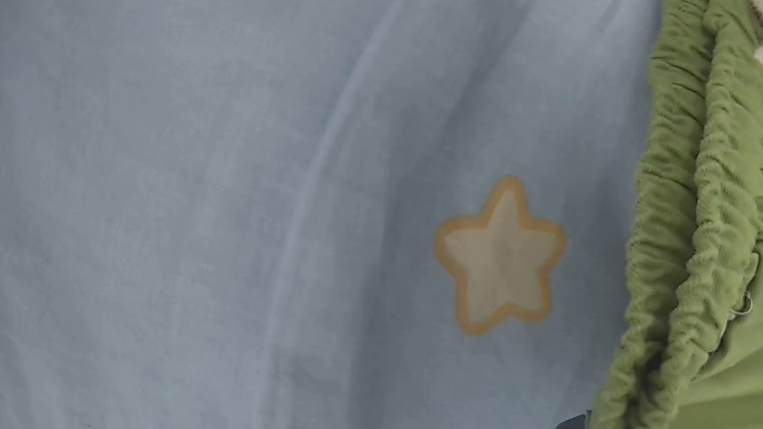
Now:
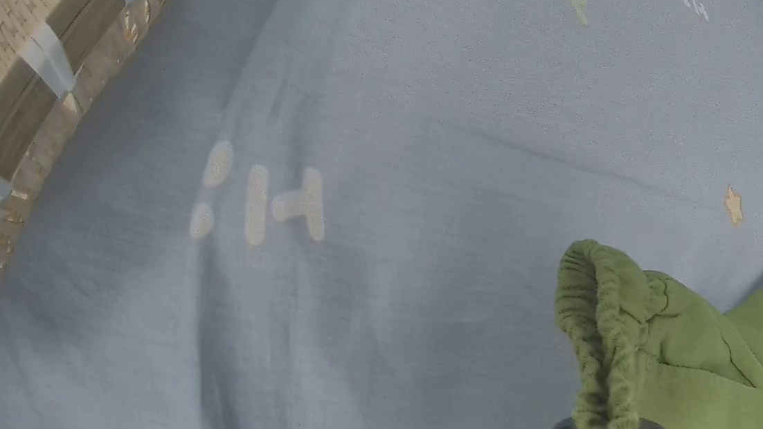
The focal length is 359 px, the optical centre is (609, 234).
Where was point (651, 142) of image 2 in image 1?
out of view
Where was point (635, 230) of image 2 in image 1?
out of view
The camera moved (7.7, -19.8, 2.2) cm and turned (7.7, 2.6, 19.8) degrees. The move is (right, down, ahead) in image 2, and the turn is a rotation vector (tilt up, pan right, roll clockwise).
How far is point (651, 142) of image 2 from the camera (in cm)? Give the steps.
Match in image 1: out of view, so can't triangulate
Depth by eye: about 25.5 cm
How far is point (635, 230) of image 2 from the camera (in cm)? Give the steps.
Match in image 1: out of view, so can't triangulate
Depth by eye: about 22.7 cm
